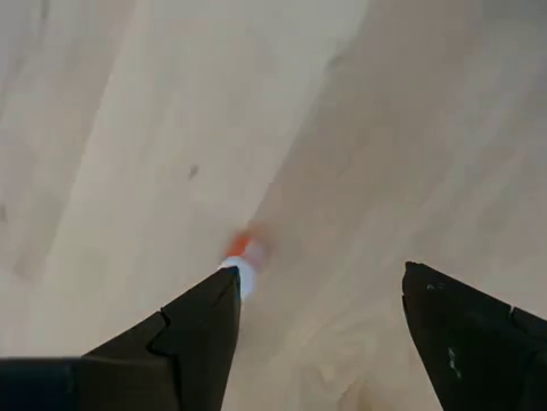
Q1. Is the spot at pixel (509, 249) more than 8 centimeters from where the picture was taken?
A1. yes

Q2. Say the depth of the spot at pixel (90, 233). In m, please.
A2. 0.224 meters

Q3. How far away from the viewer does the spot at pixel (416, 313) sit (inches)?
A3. 3.7 inches

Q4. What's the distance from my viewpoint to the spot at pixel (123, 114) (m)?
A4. 0.200 meters

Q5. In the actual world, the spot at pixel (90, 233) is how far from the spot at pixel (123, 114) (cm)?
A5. 7.6 centimeters

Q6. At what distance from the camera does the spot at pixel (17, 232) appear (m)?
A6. 0.231 meters

